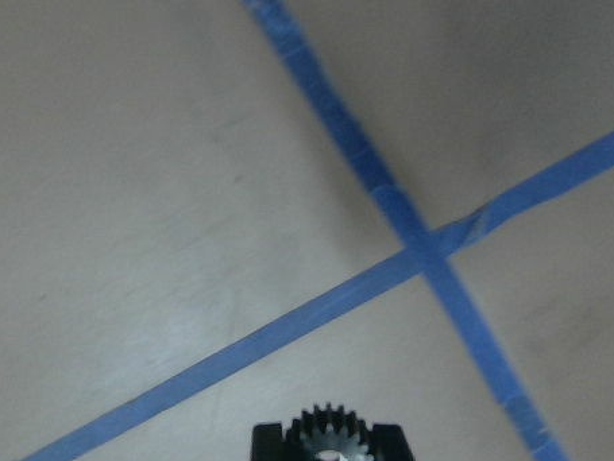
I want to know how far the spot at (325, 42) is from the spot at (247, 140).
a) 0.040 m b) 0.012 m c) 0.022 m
a
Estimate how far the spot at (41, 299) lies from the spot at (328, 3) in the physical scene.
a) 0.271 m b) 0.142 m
b
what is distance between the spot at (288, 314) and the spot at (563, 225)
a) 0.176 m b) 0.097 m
b
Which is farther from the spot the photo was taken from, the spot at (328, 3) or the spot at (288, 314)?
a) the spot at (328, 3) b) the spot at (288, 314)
b
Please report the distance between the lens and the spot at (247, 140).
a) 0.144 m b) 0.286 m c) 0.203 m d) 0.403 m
c
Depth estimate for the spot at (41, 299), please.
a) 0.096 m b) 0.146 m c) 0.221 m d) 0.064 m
c
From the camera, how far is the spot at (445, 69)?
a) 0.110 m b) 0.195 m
b
